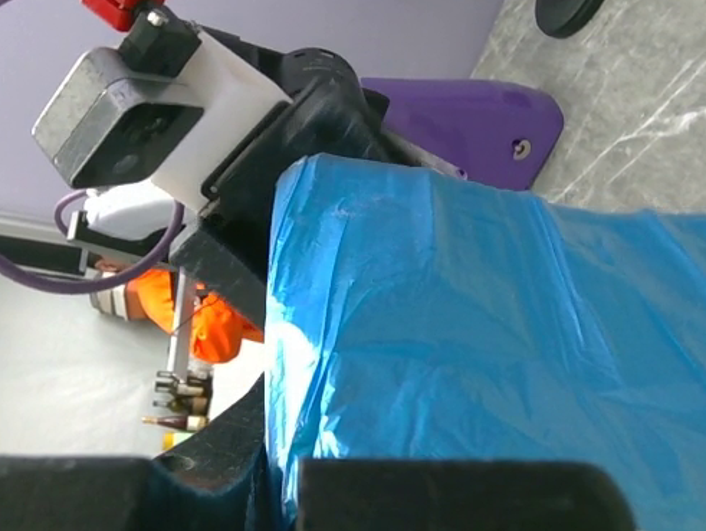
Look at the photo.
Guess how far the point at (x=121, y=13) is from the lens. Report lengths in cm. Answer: Close to 17.5 centimeters.
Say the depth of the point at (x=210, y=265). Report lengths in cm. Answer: 20.9 centimeters, roughly.
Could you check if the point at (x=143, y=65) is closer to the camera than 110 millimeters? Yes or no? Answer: No.
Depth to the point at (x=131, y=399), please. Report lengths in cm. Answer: About 253.5 centimeters from the camera.
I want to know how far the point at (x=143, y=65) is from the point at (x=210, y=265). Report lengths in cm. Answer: The distance is about 7.2 centimeters.
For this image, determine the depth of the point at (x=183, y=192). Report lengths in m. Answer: Estimated at 0.219 meters.
